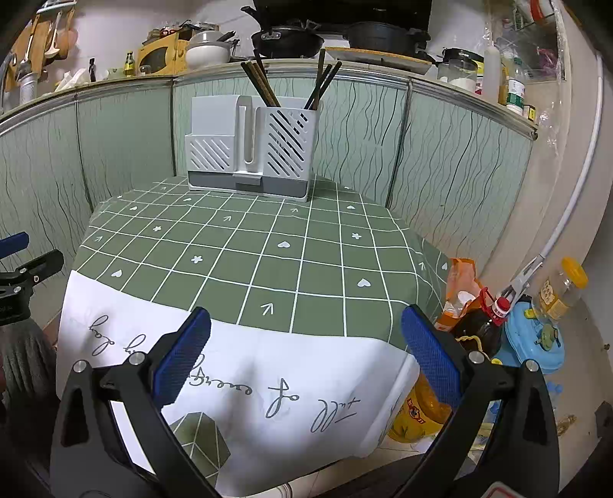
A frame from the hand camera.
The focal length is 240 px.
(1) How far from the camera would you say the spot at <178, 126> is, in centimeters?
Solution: 80.0
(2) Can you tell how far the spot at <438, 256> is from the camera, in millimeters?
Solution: 357
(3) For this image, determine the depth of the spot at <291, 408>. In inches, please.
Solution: 5.3
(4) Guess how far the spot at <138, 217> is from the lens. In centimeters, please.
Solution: 32.0
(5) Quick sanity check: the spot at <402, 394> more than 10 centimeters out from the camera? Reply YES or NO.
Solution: YES
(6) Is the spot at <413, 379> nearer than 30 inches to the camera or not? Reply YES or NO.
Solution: YES
